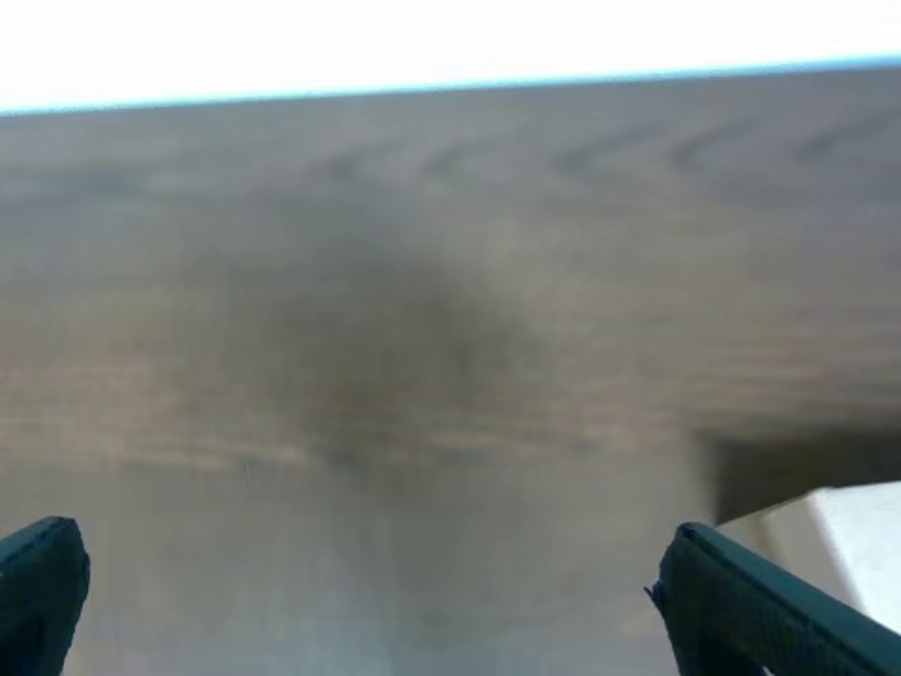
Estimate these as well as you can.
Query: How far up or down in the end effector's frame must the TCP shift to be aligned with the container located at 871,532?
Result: 0.126 meters down
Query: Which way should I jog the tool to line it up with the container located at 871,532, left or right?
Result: Right
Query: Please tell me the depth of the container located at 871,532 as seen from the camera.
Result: 0.272 meters
